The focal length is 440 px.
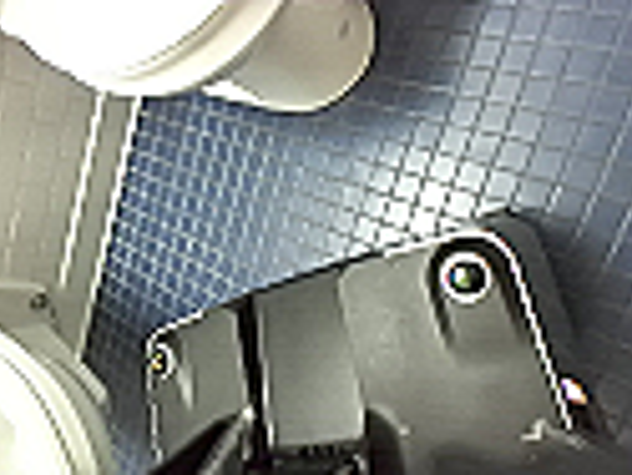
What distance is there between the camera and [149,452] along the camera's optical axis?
1.23 meters

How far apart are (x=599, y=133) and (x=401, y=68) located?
1.182 ft

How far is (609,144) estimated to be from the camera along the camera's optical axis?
0.68 m

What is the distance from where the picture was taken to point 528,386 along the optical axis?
19.03 inches

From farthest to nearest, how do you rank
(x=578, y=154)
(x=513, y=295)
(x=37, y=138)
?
(x=37, y=138)
(x=578, y=154)
(x=513, y=295)

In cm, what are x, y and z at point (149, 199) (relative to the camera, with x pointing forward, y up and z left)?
(123.5, 10.6, 46.9)

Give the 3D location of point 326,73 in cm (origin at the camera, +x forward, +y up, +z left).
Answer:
(83.4, 30.9, -1.9)

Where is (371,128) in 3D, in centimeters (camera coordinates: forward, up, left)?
(88.9, 21.8, -11.1)

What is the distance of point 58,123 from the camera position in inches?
43.83

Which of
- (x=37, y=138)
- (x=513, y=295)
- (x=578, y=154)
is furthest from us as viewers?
(x=37, y=138)

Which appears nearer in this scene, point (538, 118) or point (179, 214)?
point (538, 118)

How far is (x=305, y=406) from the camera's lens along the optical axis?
0.66m

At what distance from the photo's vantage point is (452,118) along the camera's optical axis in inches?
31.63

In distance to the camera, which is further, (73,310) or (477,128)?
(73,310)

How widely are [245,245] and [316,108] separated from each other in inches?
14.12

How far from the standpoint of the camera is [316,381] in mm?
661

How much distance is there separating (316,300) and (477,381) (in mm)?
272

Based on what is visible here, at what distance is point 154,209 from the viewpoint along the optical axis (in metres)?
1.23

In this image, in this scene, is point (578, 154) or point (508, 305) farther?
point (578, 154)

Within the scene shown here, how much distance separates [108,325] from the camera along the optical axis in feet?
4.33

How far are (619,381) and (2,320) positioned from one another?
1.34m

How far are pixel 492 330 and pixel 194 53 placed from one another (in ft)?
1.63

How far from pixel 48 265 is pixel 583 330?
4.161 feet
